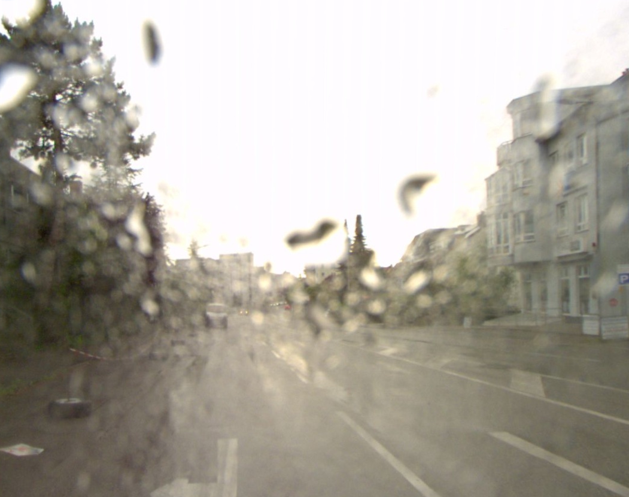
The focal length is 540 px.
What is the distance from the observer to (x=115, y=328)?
26.5 meters

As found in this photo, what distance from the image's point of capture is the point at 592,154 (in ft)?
90.0

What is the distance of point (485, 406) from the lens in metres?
8.95

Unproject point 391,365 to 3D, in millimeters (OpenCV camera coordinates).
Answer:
(1907, 3133, 14708)

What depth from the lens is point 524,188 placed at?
32.6 metres

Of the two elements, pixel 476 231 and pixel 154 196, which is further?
pixel 476 231

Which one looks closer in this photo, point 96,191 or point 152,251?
point 152,251

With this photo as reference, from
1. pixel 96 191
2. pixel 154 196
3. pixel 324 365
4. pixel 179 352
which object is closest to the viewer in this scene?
pixel 324 365

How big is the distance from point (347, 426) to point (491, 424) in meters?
1.96

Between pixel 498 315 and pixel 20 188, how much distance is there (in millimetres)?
32899

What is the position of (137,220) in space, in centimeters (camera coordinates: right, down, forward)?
(-973, -151, 2864)

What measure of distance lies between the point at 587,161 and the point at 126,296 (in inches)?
913

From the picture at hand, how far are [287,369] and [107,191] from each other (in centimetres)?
2265

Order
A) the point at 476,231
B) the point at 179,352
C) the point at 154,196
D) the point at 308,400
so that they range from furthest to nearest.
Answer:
the point at 476,231, the point at 154,196, the point at 179,352, the point at 308,400

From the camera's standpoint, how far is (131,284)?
25809 millimetres

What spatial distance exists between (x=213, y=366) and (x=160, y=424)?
24.8ft

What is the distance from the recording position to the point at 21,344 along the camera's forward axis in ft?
49.5

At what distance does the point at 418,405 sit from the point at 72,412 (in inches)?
214

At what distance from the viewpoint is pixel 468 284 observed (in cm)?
4194

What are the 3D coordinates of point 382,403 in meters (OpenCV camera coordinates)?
(1.05, 2.60, 9.12)

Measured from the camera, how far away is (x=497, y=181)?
116 ft

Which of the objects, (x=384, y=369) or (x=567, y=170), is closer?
(x=384, y=369)

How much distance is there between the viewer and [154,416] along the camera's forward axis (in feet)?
26.7
